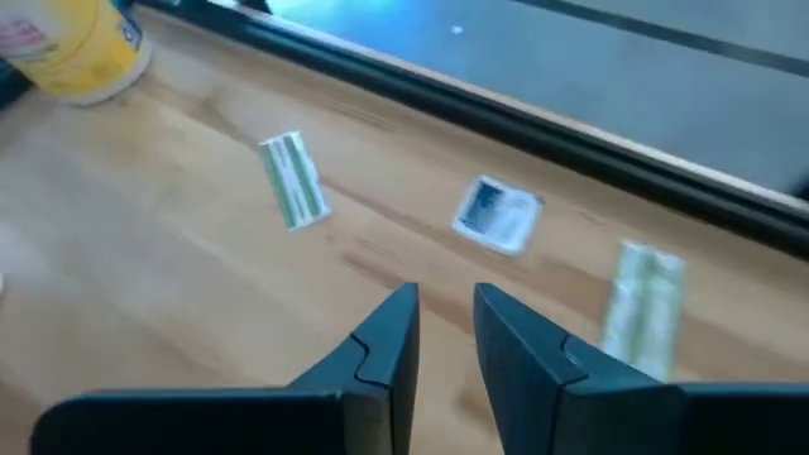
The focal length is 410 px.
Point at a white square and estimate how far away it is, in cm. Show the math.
Location: (496, 210)
Edge pixels: (463, 203), (533, 228)
Apparent size = √((533 - 463)² + (228 - 203)²) = 74 px
Real size ≈ 5.3 cm
Distance = focal length · real size / apparent size = 410 · 5.3 / 74 = 29.4 cm
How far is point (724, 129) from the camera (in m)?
1.40
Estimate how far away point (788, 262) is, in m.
0.26
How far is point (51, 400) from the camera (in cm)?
26.9
